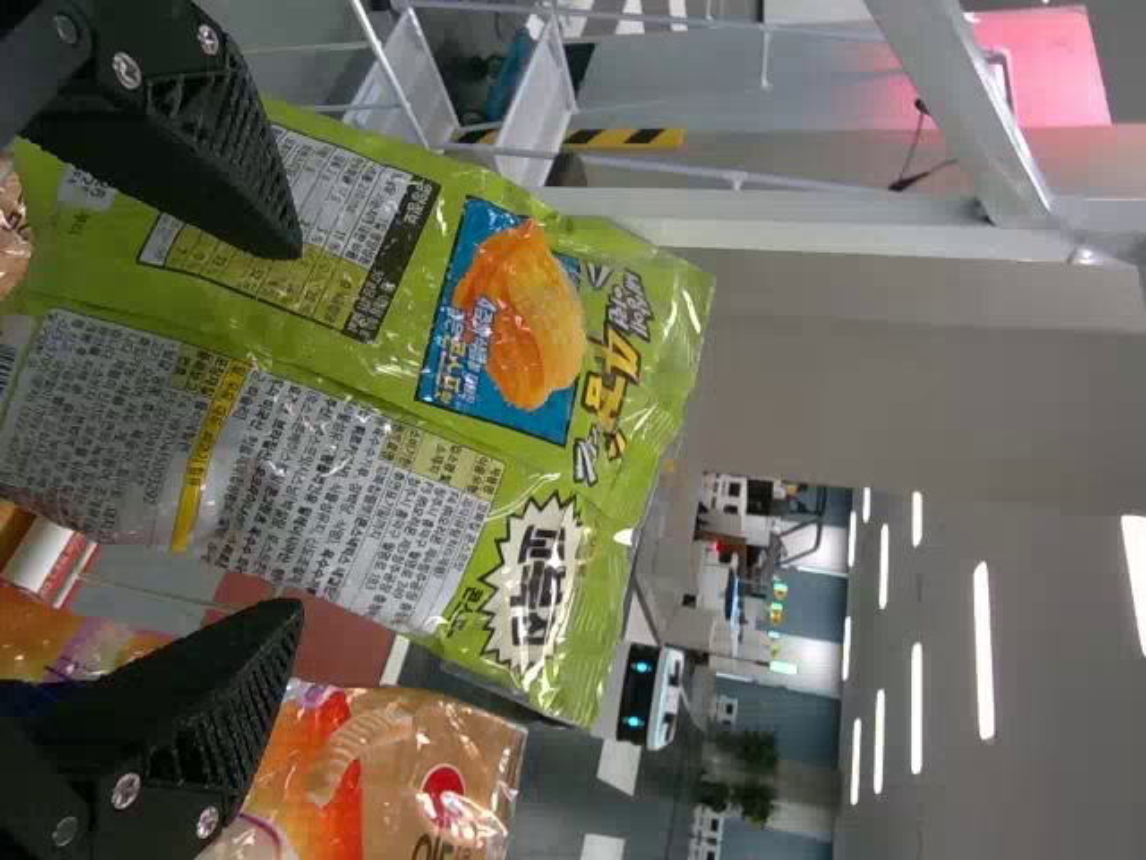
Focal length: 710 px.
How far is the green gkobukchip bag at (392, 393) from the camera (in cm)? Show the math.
Physical size ≈ 19.3 cm
Edges: (34, 256), (649, 493)
Size in the image = √((649 − 34)² + (493 − 256)²) = 659 px
Depth = focal length × physical size ÷ size in the image = 710 × 19.3 ÷ 659 = 20.8 cm
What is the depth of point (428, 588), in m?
0.195
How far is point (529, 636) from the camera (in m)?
0.211
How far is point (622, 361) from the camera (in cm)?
23.5
